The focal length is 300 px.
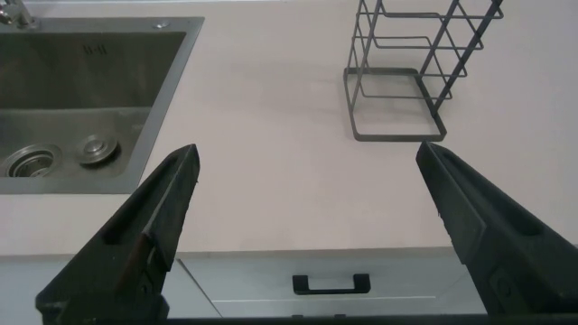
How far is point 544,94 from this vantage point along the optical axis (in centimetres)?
47.4

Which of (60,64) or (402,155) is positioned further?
(60,64)

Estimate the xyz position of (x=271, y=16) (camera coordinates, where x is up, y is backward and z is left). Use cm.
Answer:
(32.9, -63.2, 3.7)

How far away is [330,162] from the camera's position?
0.370m

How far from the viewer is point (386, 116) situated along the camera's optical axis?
424 millimetres

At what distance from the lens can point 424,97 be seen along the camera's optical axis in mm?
434

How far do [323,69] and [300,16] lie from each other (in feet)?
0.688

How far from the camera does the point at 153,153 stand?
14.79 inches

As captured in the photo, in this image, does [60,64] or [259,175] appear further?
[60,64]

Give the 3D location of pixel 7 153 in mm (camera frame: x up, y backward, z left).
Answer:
(35, -628, 608)

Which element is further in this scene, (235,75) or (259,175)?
(235,75)

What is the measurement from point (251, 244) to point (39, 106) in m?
0.716

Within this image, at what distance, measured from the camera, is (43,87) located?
0.659 meters

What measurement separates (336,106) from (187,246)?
281mm

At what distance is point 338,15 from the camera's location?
0.638 metres

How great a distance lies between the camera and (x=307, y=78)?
485 mm

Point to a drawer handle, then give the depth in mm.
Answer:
[330,284], 424 mm

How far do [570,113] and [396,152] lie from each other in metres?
0.306
